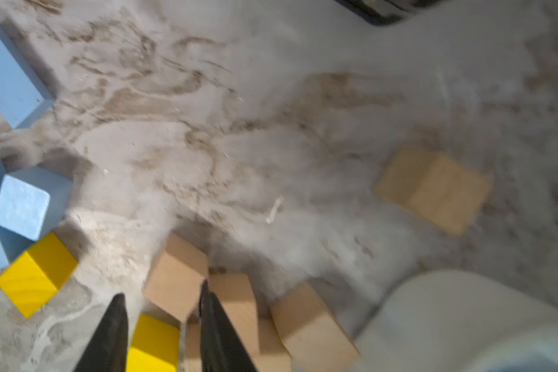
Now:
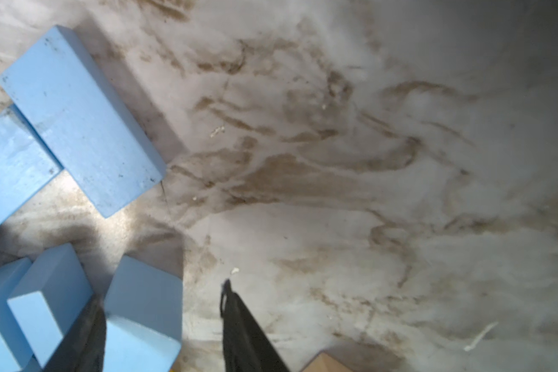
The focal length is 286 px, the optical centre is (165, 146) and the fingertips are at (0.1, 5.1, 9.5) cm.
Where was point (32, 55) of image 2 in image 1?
out of view
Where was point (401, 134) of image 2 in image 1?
[189, 70]
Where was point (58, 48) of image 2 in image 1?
out of view
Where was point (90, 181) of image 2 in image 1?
[3, 104]
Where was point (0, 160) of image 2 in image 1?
out of view
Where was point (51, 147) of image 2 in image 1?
out of view
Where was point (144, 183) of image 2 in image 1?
[34, 103]
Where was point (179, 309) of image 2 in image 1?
[69, 200]
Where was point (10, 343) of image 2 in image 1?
out of view
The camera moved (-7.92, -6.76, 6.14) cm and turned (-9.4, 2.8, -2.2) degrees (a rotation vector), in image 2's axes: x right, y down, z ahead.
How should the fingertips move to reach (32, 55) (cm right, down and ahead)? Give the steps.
Match in image 1: out of view, so can't triangulate
Depth by eye ≈ 9.5 cm
Right of the camera ≈ -4.4 cm
Down from the camera ≈ -2.8 cm
From the fingertips = (right, down, depth) - fingertips = (-4.4, -2.8, 9.5) - (0.1, 5.1, 9.5) = (-4.5, -7.9, 0.0) cm
Between the fingers? no
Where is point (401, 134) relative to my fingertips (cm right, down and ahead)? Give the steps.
Match in image 1: (189, 70)
Lens distortion: small
With the camera's turn undone = (189, 70) rotated by (9.4, -2.8, 2.2) degrees = (180, 18)
Shift in x = 180 - 401 = -221 px
Pixels from centre = 180 - 165 = 15 px
Depth = (focal length · move right - pixels from centre · move ahead) / shift = (286 · (-7.92) - 15 · 6.14) / (-221) = (-2265.12 - 92.1) / (-221) = -2357.22 / (-221) = 10.7 cm
Right of the camera = (x - centre x) · depth / focal length = (401 - 165) · 10.7 / 286 = 8.8 cm
Down from the camera = (y - centre y) · depth / focal length = (134 - 146) · 10.7 / 286 = -0.4 cm
From the fingertips = (right, down, depth) - fingertips = (8.8, -0.4, 10.7) - (0.1, 5.1, 9.5) = (8.7, -5.5, 1.2) cm
Between the fingers? no
